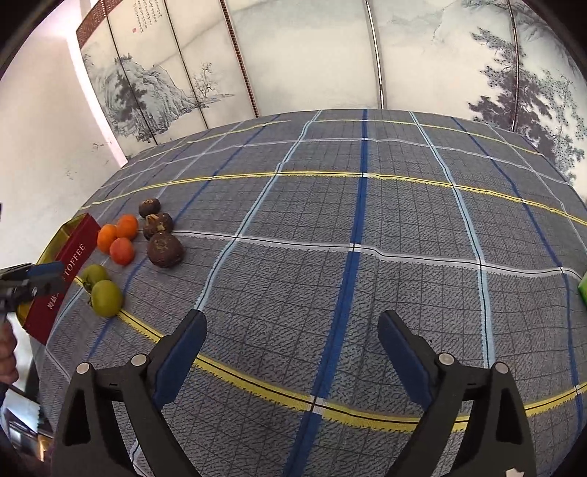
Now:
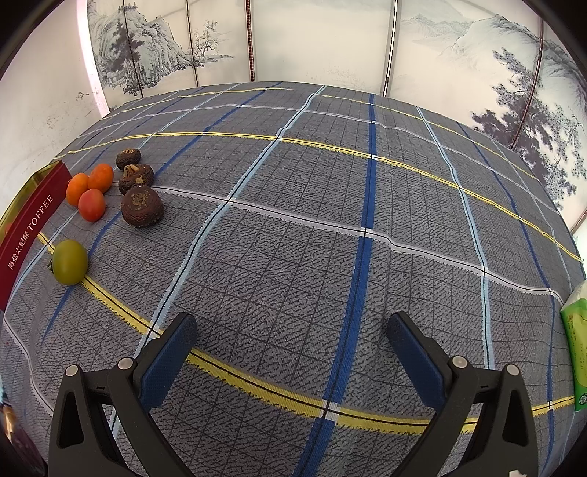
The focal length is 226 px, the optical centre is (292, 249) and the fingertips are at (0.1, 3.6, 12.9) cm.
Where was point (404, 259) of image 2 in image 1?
[392, 267]
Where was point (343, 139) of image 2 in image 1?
[335, 163]
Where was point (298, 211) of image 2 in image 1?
[294, 238]
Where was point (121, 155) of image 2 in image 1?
[143, 205]
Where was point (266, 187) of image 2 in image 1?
[267, 221]
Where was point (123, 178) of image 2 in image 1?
[146, 227]
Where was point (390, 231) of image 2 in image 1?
[379, 243]
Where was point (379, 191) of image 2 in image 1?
[369, 207]
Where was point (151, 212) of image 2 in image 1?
[173, 254]
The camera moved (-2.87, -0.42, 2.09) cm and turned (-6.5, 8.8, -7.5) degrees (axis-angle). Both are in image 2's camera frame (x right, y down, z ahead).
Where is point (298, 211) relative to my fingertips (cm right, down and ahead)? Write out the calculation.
Same point in image 1: (294, 238)
Lens distortion: small
Without the rotation = (294, 238) rotated by (6.5, -8.8, 7.5) degrees = (262, 210)
Shift in x = 262 - 298 = -36 px
Pixels from centre = 262 - 292 = -30 px
Depth = (focal length · move right - pixels from centre · move ahead) / shift = (226 · (-2.87) - (-30) · 2.09) / (-36) = (-648.62 - (-62.7)) / (-36) = -585.92 / (-36) = 16.3 cm
Right of the camera = (x - centre x) · depth / focal length = (298 - 292) · 16.3 / 226 = 0.4 cm
Down from the camera = (y - centre y) · depth / focal length = (211 - 249) · 16.3 / 226 = -2.7 cm
Offset = (right, down, depth) - fingertips = (0.4, -2.7, 16.3) - (0.1, 3.6, 12.9) = (0.3, -6.3, 3.4) cm
Would closing now pinch that exact spot? no
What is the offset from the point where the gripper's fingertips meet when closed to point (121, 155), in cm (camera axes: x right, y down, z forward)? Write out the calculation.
Same point in image 1: (143, 205)
Lens distortion: too large to triangulate
Depth ≈ 20.1 cm
Right of the camera ≈ -20.9 cm
Down from the camera ≈ -11.6 cm
Offset = (right, down, depth) - fingertips = (-20.9, -11.6, 20.1) - (0.1, 3.6, 12.9) = (-21.0, -15.2, 7.2) cm
Would closing now pinch that exact spot? no
